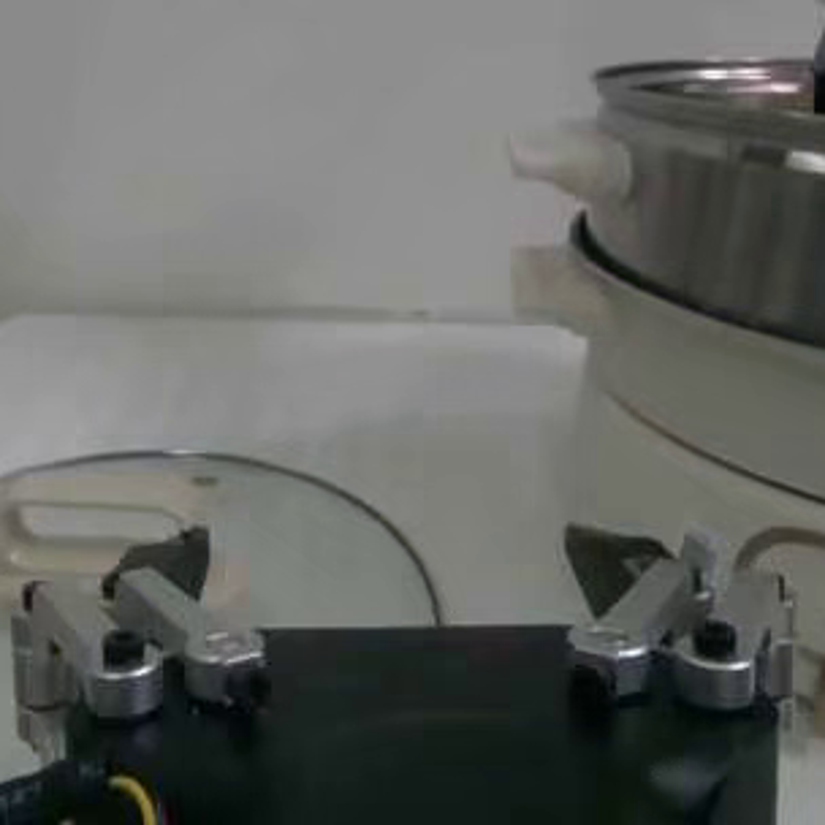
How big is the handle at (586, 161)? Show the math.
Actual size: about 4.7 cm
Opposite edges: (511, 161), (630, 161)
Apparent size = 630 - 511 = 119 px
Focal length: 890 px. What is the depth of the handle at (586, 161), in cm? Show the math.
Depth = focal length * actual size / apparent size = 890 * 4.7 / 119 = 35.2 cm
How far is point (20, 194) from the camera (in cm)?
70.9
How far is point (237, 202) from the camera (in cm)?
70.2
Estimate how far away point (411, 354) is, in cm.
66.2
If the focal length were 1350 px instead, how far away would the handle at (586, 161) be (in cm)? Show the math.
Depth = focal length * actual size / apparent size = 1350 * 4.7 / 119 = 53.3 cm
